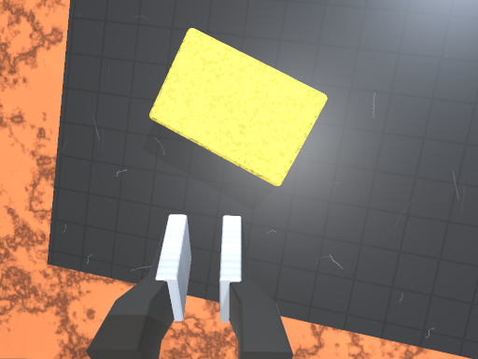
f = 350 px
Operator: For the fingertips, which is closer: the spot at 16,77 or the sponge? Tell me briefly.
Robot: The sponge is the closer one.
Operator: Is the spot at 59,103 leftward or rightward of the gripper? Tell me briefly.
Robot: Easy: left.
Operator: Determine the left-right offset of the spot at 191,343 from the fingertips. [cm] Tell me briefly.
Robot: Probably 2.5 cm to the left.
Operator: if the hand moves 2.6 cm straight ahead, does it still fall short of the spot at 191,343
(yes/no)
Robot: yes
